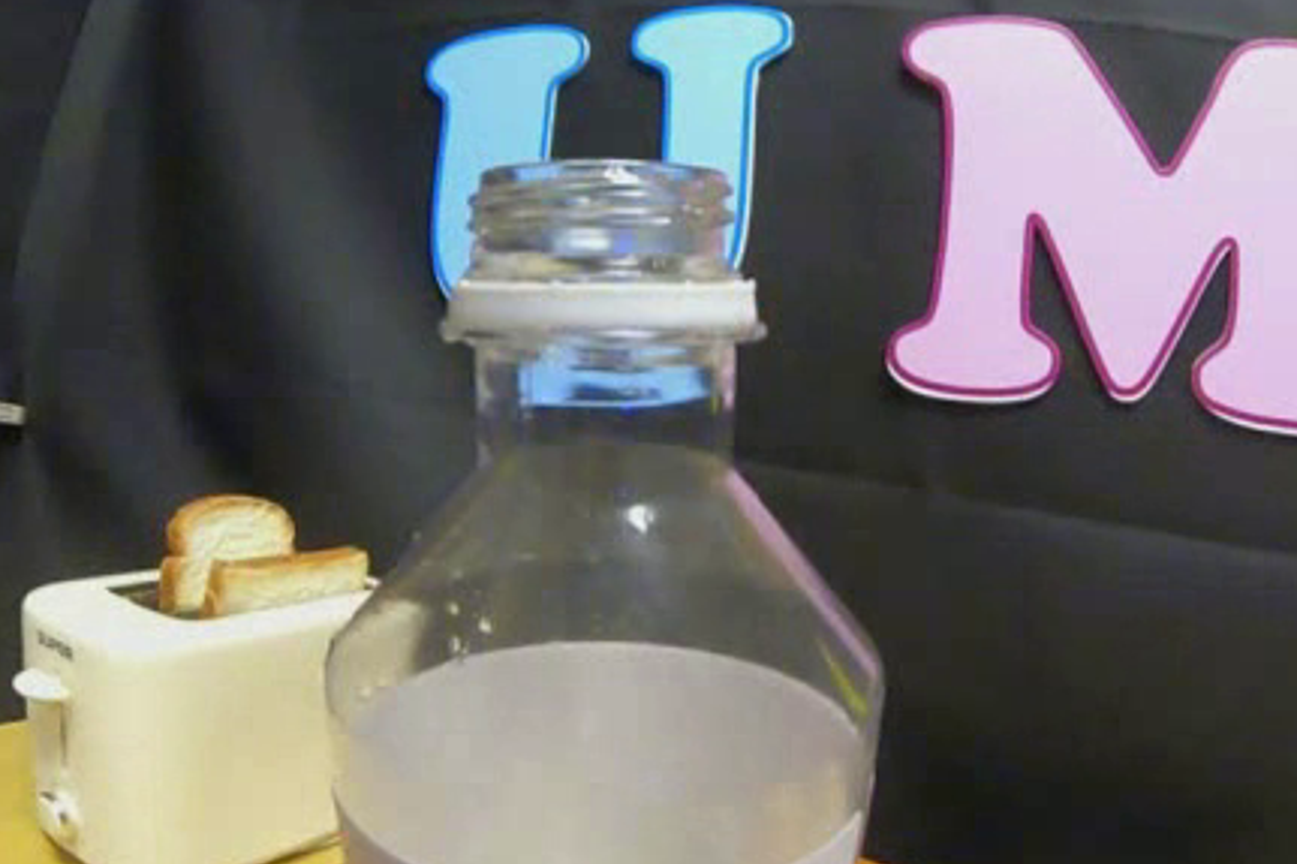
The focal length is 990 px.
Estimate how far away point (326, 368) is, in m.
0.808
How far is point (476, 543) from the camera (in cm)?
9.9
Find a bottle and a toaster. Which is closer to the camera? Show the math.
Bottle: pixel (597, 672), depth: about 8.9 cm
Toaster: pixel (182, 748), depth: about 40.4 cm
Compare the depths: 8.9 < 40.4
Answer: bottle
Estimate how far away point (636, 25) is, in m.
0.684
